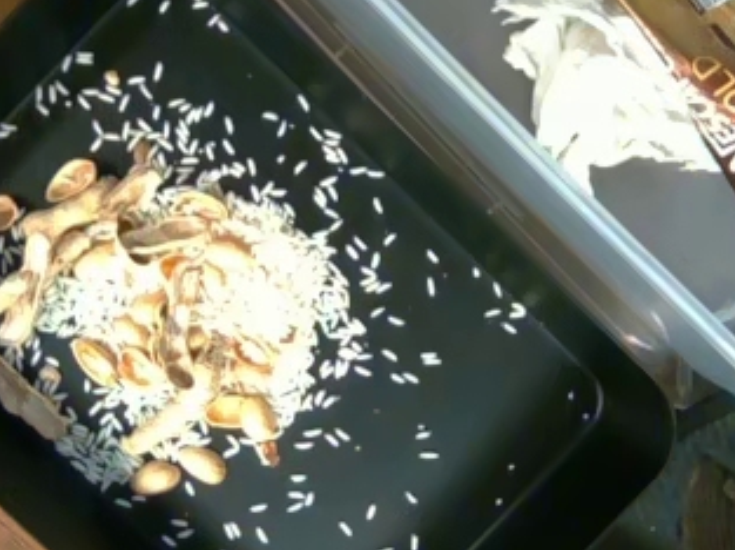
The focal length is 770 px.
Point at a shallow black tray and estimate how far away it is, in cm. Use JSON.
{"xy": [538, 405], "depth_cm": 30.3}
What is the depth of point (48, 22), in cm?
27.4
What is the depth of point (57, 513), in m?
0.277
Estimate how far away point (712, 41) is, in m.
0.250
